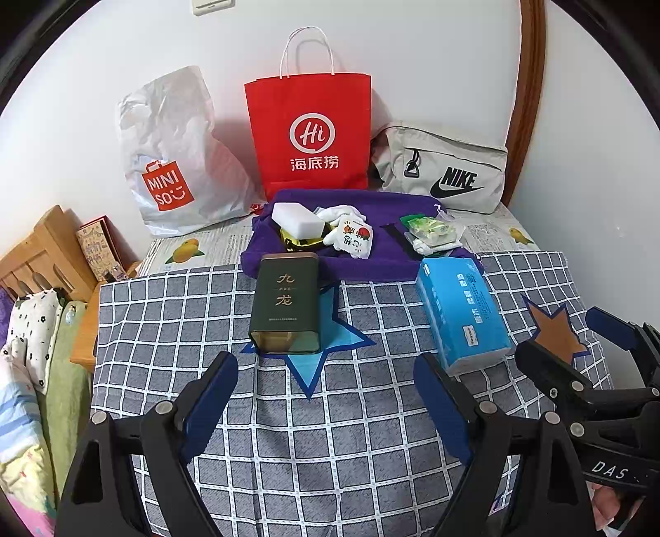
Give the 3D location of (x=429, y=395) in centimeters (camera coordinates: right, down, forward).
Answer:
(4.4, 4.6, 9.4)

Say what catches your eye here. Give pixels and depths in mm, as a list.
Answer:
- pack (461,313): 277 mm

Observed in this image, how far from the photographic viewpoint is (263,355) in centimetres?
31.2

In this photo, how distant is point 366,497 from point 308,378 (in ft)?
0.528

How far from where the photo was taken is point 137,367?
0.287m

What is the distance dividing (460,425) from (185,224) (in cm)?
53.0

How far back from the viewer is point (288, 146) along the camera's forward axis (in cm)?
43.1

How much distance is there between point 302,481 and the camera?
0.208 m

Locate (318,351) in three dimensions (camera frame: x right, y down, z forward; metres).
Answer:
(-0.009, 0.080, 0.312)

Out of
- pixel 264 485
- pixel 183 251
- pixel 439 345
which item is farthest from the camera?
pixel 183 251

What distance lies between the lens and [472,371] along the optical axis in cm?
28.2

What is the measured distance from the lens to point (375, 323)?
33.8 centimetres

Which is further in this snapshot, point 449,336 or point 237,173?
point 237,173

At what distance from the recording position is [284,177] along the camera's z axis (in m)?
0.486

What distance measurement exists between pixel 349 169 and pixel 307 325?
357 mm

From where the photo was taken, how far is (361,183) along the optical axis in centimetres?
50.9

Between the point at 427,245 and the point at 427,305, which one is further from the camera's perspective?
the point at 427,245

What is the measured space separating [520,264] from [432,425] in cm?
36.4
